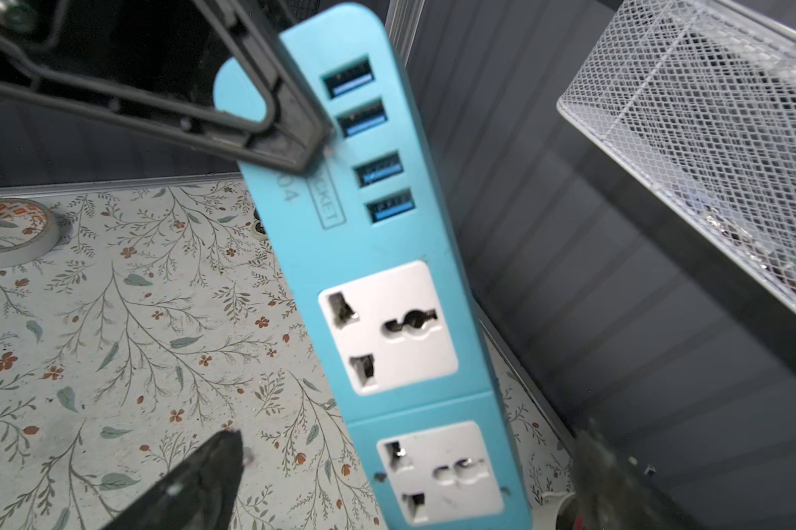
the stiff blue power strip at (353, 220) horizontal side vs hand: left
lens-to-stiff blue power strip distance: 3.7 inches
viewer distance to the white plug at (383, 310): 3.9 inches
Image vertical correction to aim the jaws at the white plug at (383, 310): up
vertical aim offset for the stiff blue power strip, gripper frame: 2.1 inches up
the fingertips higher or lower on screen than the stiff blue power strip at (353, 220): lower
